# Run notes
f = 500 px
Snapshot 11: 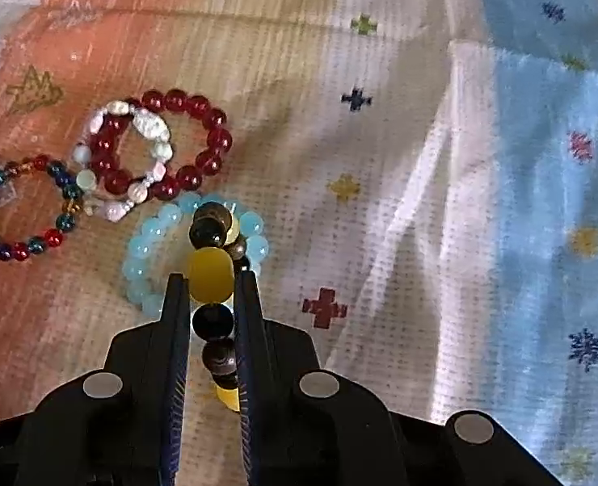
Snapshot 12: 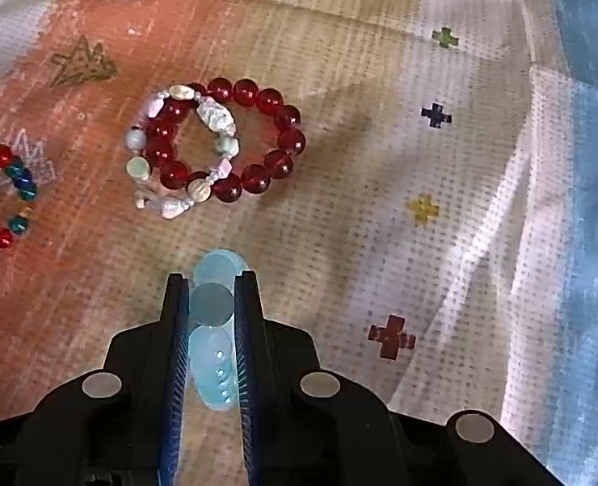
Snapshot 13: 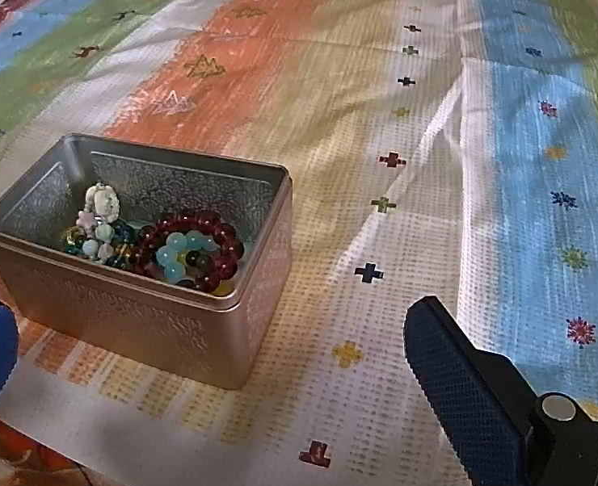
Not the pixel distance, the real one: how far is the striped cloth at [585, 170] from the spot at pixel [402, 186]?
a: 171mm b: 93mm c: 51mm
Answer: a: 171mm
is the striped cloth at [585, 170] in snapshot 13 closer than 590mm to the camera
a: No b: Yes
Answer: b: Yes
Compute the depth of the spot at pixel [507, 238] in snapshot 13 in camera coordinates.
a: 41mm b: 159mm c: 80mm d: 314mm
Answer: d: 314mm
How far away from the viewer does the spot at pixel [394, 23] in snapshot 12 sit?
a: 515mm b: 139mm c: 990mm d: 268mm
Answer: d: 268mm
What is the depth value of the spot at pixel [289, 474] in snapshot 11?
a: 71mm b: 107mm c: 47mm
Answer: a: 71mm
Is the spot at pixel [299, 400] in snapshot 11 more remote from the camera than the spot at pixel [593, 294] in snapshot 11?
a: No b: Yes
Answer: a: No
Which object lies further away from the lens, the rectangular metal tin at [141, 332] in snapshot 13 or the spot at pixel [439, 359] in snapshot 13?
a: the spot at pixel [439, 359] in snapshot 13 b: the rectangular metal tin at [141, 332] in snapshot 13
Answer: b: the rectangular metal tin at [141, 332] in snapshot 13
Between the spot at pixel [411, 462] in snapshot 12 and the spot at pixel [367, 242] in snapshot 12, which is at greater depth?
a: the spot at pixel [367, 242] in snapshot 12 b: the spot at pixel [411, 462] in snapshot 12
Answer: a: the spot at pixel [367, 242] in snapshot 12
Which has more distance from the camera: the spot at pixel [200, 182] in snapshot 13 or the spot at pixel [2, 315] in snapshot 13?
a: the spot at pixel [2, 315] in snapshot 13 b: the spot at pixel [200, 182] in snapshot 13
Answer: b: the spot at pixel [200, 182] in snapshot 13
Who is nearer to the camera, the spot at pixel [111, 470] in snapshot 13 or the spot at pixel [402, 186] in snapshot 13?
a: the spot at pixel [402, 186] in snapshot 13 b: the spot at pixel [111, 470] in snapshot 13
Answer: b: the spot at pixel [111, 470] in snapshot 13
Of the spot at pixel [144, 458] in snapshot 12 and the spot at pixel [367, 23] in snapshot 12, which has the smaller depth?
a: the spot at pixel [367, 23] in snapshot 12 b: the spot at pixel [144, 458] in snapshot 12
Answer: b: the spot at pixel [144, 458] in snapshot 12
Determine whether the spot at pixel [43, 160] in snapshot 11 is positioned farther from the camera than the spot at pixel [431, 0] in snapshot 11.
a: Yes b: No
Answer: b: No
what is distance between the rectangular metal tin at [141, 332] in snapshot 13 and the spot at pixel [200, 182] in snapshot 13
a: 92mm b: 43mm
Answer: a: 92mm
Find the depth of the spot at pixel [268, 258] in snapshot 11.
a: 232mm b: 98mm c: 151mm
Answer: a: 232mm
